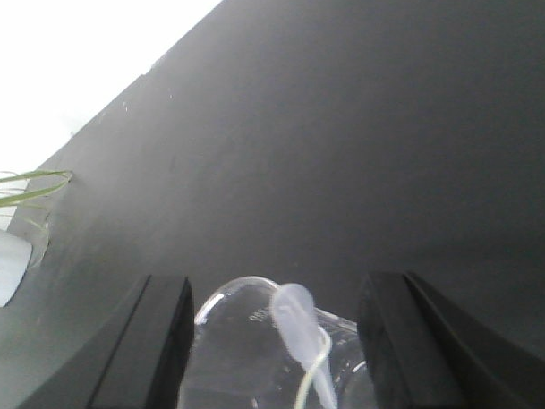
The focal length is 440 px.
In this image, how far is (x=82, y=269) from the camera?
2.025ft

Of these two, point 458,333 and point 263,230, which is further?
point 263,230

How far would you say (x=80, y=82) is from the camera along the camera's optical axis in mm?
975

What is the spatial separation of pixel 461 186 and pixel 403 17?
0.164 metres

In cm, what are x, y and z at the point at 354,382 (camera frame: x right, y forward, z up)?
(3.8, 20.8, -8.2)

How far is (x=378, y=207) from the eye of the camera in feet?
0.874

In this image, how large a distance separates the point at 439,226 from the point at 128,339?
18.5cm

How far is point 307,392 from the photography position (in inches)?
8.48

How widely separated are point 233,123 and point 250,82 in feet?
0.169

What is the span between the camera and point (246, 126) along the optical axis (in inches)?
17.29

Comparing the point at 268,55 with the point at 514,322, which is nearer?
the point at 514,322

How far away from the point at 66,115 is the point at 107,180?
445mm

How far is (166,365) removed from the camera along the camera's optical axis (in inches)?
3.27

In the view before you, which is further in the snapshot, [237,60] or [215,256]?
[237,60]

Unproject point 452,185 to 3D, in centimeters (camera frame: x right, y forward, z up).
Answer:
(9.6, 23.5, 1.0)

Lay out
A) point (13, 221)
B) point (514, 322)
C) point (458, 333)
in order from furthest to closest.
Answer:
point (13, 221) > point (514, 322) > point (458, 333)

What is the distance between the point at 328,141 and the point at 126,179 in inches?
16.16

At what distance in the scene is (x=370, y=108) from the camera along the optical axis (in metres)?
0.310

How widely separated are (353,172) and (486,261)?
111 mm

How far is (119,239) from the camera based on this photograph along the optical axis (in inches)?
22.18

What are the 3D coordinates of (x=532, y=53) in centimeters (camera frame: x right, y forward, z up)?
(13.8, 23.3, 8.1)

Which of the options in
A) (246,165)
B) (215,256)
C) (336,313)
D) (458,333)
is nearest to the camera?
(458,333)

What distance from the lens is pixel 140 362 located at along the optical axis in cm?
8.0
